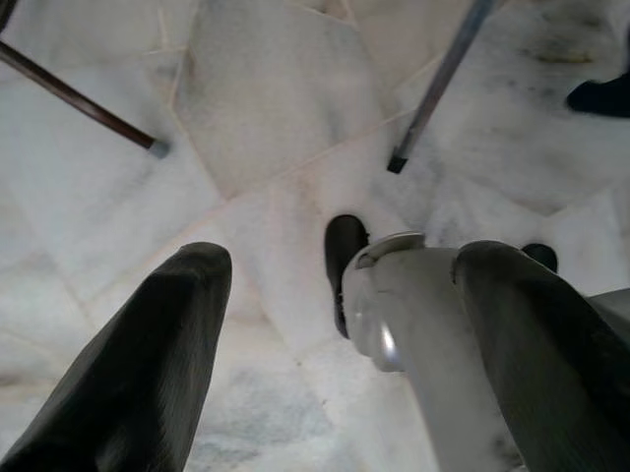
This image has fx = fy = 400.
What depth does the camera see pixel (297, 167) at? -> Roughly 24.4 inches from the viewpoint.
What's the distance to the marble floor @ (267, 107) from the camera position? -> Maybe 24.1 inches.
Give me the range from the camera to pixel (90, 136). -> Its depth is about 24.0 inches.
